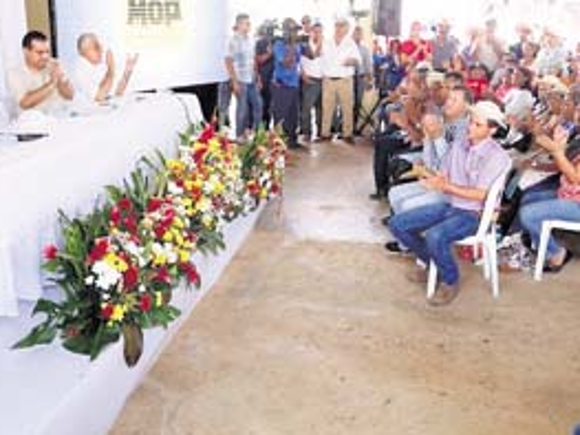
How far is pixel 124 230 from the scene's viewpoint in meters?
2.92

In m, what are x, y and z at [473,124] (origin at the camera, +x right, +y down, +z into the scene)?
(1.04, -0.54, 4.13)

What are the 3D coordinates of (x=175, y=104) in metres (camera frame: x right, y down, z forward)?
(-0.90, -0.88, 5.37)

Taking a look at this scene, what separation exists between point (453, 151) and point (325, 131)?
528cm

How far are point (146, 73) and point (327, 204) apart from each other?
8.41ft

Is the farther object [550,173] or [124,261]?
[550,173]

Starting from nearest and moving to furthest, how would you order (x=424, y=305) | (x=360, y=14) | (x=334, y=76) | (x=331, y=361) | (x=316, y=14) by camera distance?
(x=331, y=361)
(x=424, y=305)
(x=334, y=76)
(x=360, y=14)
(x=316, y=14)

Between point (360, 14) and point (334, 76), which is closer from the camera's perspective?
point (334, 76)

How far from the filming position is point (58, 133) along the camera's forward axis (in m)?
3.64

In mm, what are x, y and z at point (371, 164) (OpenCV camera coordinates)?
(901, -611, 8023)

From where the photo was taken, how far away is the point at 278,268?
4.62 m

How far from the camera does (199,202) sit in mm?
3721

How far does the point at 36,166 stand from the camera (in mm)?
3026

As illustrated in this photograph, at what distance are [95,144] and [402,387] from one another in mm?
1971

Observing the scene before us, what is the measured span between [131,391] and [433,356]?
1455 millimetres

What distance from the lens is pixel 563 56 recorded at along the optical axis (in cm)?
988

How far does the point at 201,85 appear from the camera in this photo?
27.3 feet

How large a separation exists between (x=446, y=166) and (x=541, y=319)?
3.35 ft

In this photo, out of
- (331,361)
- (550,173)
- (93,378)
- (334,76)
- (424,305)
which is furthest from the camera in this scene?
(334,76)

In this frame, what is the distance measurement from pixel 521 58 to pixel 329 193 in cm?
498

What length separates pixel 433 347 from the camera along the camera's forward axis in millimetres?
3597

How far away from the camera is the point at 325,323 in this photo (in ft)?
12.5

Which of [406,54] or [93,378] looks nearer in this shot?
[93,378]
